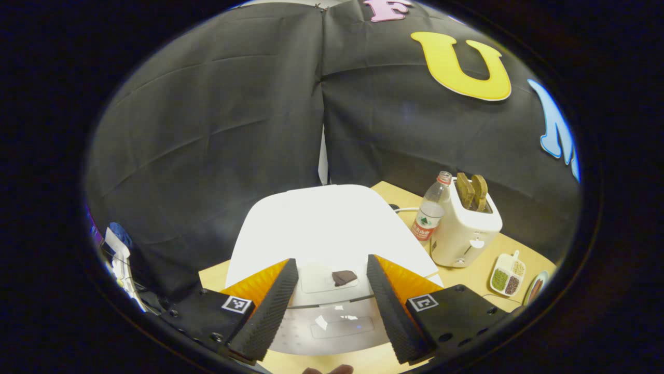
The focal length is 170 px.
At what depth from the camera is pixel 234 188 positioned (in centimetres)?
60.9

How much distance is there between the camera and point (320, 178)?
0.882 meters

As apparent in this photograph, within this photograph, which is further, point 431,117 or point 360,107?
point 360,107

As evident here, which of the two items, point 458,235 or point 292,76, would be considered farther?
point 292,76

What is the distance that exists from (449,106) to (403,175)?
0.354 m

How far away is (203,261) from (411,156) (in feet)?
3.582

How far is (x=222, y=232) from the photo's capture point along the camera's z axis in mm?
627

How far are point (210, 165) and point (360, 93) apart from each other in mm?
672

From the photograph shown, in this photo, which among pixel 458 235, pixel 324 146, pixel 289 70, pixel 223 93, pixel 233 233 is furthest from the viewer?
pixel 324 146

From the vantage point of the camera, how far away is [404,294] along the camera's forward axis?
0.253 ft

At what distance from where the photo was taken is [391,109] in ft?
1.661

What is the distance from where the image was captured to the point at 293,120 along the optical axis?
65.0cm

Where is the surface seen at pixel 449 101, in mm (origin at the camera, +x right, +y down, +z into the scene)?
(362, -317, 347)

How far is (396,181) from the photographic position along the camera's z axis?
0.654 metres

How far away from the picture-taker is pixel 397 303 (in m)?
0.069

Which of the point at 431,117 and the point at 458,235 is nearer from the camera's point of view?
the point at 458,235

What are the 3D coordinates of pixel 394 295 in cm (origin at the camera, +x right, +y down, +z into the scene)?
(3.7, 7.2, 7.7)

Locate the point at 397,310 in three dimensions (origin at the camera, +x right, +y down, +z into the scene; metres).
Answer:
(0.035, 0.074, 0.063)

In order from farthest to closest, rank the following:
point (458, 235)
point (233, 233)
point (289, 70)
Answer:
point (233, 233) > point (289, 70) > point (458, 235)

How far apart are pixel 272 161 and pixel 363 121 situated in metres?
0.428

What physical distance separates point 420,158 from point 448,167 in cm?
11.4

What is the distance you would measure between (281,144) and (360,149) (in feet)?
1.128

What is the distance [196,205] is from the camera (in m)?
0.507
